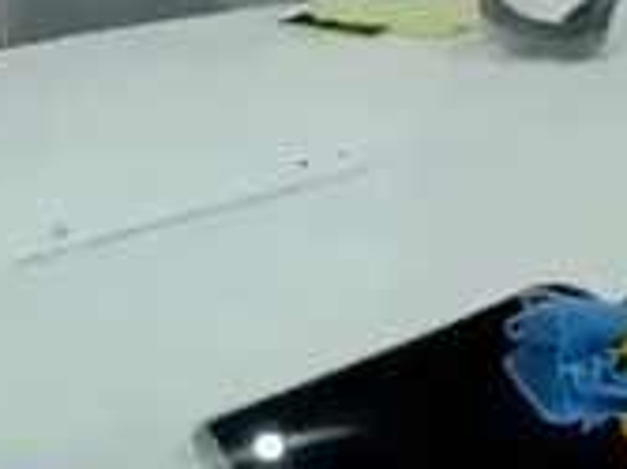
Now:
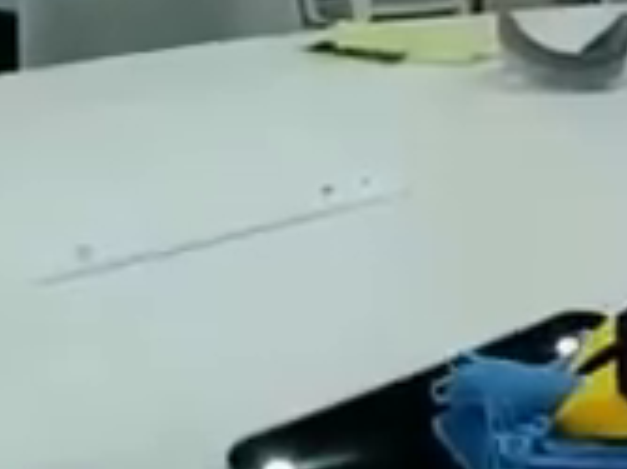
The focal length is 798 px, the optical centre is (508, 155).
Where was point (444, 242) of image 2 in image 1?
[424, 214]
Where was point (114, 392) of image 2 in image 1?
[91, 371]
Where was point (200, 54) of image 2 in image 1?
[182, 28]
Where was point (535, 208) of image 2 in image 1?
[516, 179]
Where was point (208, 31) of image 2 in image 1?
[190, 5]
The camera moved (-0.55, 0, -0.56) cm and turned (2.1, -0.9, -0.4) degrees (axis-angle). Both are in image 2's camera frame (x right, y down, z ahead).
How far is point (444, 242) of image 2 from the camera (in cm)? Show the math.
Match in image 1: (424, 214)
Lens distortion: small
Corrected for the turn = (424, 214) rotated by (-2.1, 0.9, 0.4) degrees = (436, 243)
Disparity in x = 436 − 444 = -8 px, too small to triangulate
Estimated depth ≈ 54.6 cm
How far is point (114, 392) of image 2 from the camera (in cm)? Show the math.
Match in image 1: (91, 371)
Lens distortion: too large to triangulate
Estimated depth ≈ 35.4 cm
